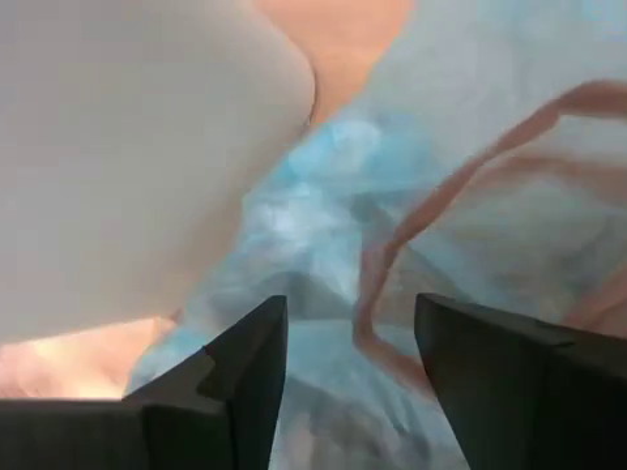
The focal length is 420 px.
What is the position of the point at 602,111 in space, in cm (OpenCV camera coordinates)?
(9.8, -4.2, 14.3)

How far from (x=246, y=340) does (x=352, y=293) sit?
9.0 cm

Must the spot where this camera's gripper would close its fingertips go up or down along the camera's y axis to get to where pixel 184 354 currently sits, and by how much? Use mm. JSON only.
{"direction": "down", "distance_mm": 29}

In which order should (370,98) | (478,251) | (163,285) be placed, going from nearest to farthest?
(478,251) → (370,98) → (163,285)

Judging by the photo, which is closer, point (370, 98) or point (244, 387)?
point (244, 387)

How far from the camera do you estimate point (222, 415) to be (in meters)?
0.060

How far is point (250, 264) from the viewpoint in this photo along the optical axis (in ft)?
0.621

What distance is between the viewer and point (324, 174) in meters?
0.166

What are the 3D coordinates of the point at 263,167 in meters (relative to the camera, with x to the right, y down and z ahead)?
(-0.023, -0.031, 0.195)

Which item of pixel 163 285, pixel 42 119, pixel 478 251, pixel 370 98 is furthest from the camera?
pixel 163 285

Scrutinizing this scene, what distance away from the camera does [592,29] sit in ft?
0.477

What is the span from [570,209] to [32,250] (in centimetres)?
17.6

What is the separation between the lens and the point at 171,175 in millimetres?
161

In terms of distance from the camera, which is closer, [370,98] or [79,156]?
[79,156]

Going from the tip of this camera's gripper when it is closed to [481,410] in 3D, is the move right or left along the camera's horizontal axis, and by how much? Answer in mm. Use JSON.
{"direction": "right", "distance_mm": 18}

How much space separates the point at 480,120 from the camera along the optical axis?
15.6cm

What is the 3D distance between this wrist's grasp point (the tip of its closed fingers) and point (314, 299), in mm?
67

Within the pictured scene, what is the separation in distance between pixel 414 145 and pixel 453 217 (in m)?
0.031

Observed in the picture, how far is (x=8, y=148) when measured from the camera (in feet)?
0.371

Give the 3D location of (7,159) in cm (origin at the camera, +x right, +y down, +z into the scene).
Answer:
(-8.4, -2.1, 11.5)

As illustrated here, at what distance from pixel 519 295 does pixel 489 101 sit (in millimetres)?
72

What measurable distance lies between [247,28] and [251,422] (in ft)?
0.452

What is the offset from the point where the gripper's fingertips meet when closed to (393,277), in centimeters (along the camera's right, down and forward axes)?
(1.9, -0.3, 4.7)

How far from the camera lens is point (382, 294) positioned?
0.158 meters

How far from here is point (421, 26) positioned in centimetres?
17.3

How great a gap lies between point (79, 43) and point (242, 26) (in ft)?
0.201

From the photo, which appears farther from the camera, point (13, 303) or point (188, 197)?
point (188, 197)
